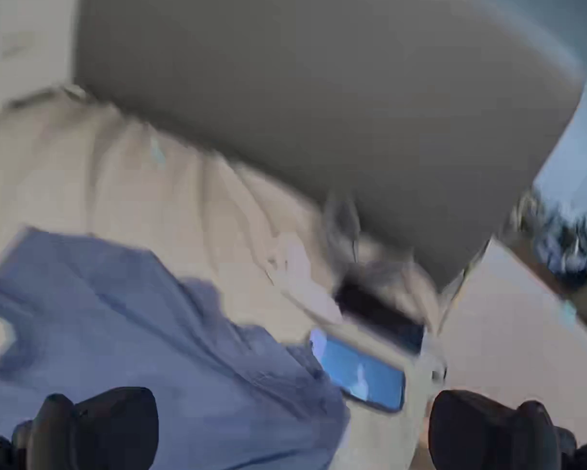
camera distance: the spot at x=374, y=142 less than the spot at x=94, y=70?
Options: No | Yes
Yes

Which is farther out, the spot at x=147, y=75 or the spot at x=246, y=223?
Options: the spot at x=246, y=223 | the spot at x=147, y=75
the spot at x=147, y=75

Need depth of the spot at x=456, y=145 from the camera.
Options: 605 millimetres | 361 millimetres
361 millimetres

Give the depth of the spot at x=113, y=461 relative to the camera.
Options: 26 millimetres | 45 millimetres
45 millimetres

